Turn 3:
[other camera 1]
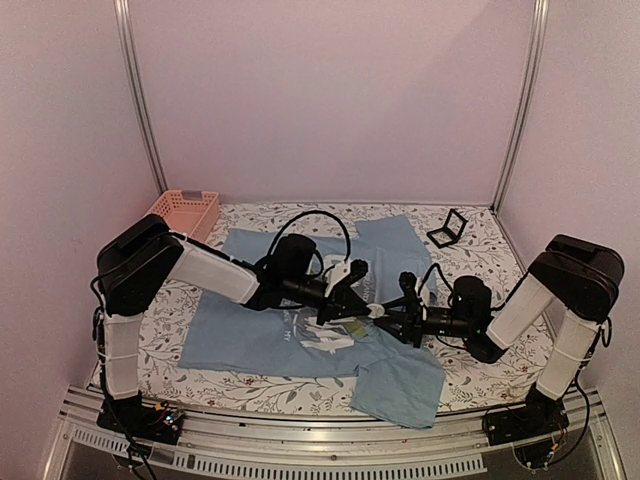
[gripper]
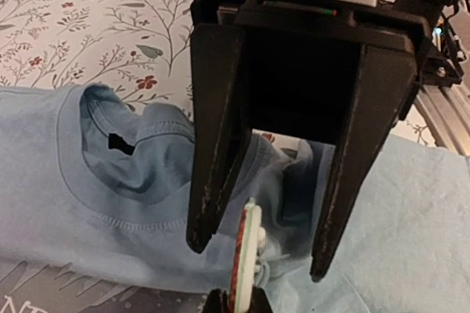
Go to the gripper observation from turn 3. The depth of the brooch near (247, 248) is 87 millimeters.
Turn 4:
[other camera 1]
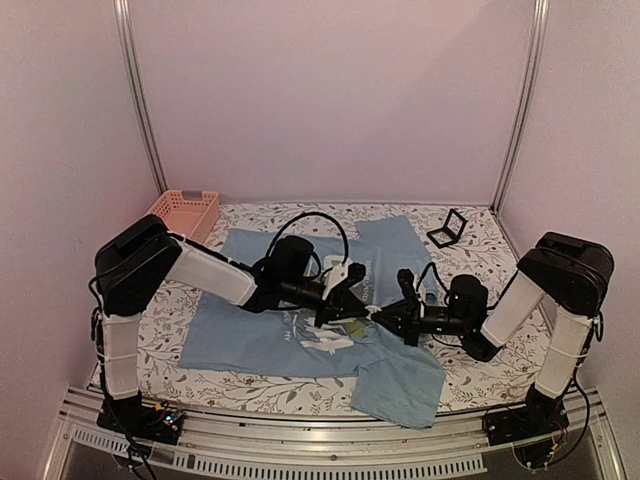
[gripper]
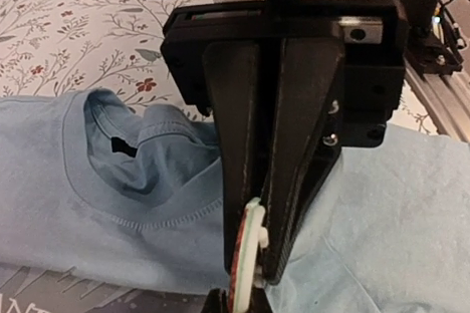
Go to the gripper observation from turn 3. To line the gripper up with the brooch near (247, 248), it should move 3 millimeters right and 21 millimeters up.
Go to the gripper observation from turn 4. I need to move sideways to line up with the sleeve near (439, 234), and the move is 136 millimeters right.
